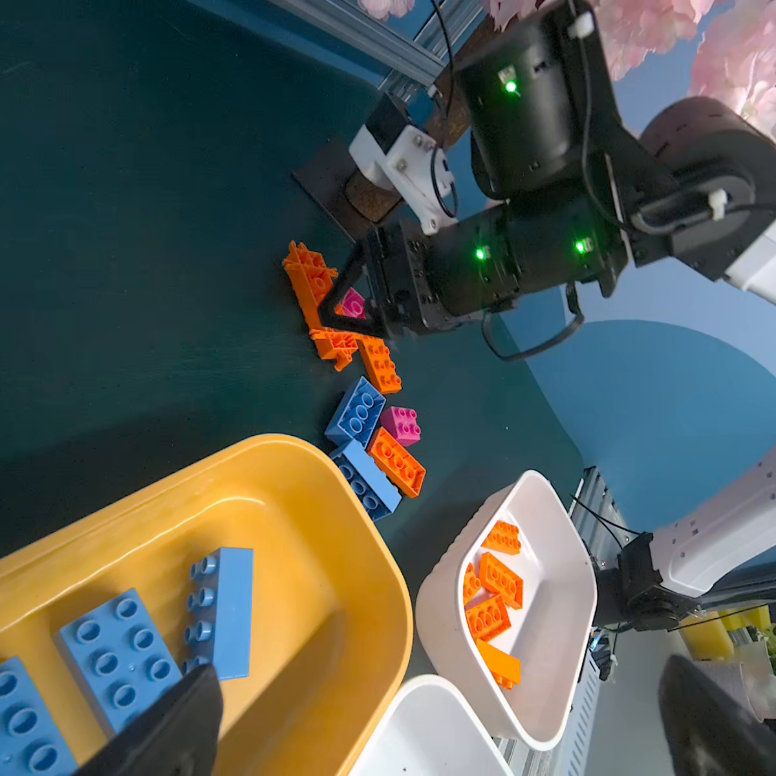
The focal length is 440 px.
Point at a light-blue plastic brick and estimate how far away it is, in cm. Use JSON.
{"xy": [218, 634], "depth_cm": 22.7}
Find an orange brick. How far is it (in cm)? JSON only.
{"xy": [394, 459], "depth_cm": 40.7}
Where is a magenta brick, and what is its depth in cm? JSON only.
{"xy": [399, 418], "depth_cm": 42.1}
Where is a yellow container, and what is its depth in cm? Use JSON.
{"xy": [265, 496], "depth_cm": 29.7}
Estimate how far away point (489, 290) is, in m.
0.271
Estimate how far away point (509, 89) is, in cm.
19.9
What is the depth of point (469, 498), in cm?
49.4
